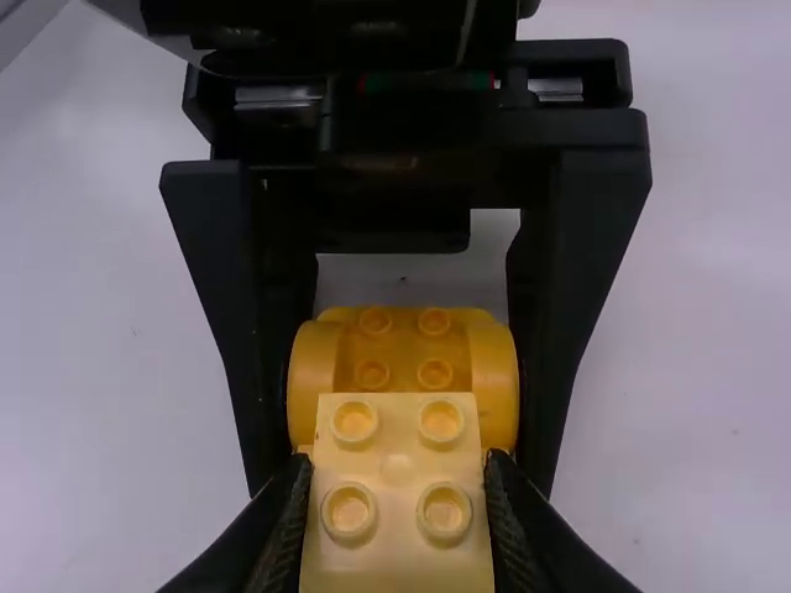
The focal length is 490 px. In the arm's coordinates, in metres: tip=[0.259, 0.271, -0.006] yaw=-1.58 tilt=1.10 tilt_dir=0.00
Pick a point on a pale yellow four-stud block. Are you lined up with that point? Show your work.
Pale yellow four-stud block: pixel (396, 496)
Where the gripper would land if it went straight down: (400, 479)
Offset right in the picture ≈ -0.001 m
Offset up in the picture ≈ -0.005 m
Picture right, in the arm's axes = (cos(yaw), sin(yaw)) = (cos(-1.58), sin(-1.58)) = (-0.009, -1.000)
Picture up, in the arm's axes = (-sin(yaw), cos(yaw)) = (1.000, -0.009)
Move = offset right × picture right + offset up × picture up = -0.001 × (-0.009, -1.000) + (-0.005) × (1.000, -0.009) = (-0.005, 0.001) m
Target = tip + move = (0.259, 0.271) + (-0.005, 0.001) = (0.254, 0.272) m
Distance to move = √((-0.005)² + 0.001²) = 0.005 m
Lined up (within 0.02 m)? 0.005 < 0.02, so yes
